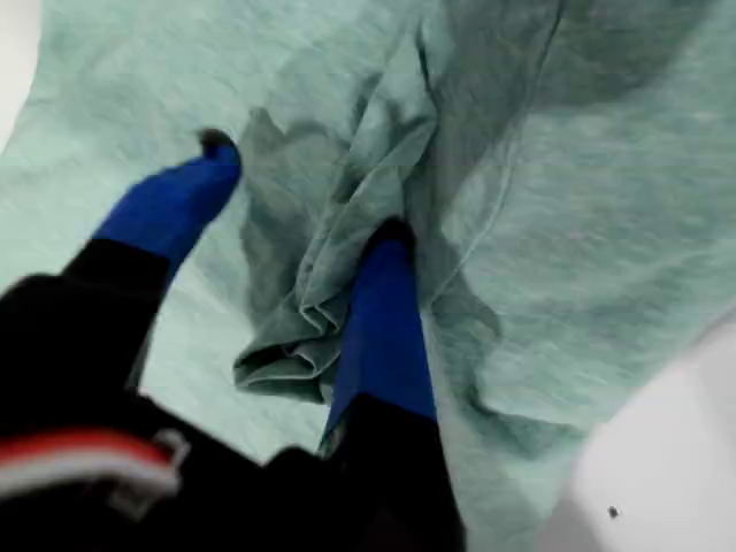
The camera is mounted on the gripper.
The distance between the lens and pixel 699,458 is 141 mm.
